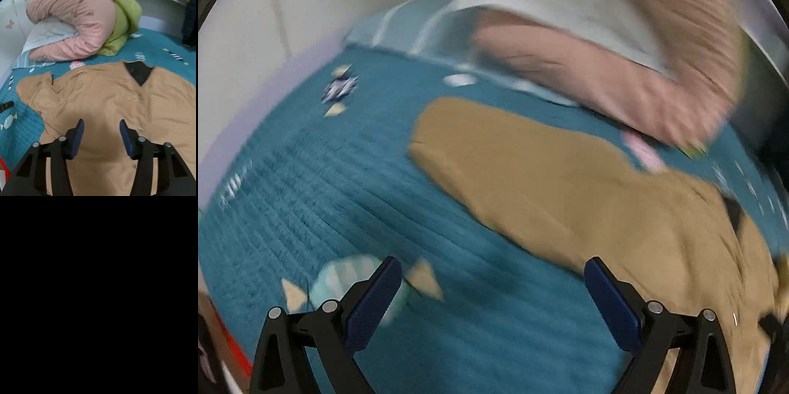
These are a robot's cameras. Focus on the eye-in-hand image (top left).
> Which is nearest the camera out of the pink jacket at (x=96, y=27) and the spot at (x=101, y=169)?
spot at (x=101, y=169)
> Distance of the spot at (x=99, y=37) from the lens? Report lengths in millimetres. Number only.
286
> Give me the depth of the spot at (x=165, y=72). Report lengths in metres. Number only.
0.256
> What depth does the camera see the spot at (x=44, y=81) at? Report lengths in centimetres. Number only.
26.4
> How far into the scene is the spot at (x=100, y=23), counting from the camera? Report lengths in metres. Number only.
0.249
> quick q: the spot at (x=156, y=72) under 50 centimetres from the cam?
Yes
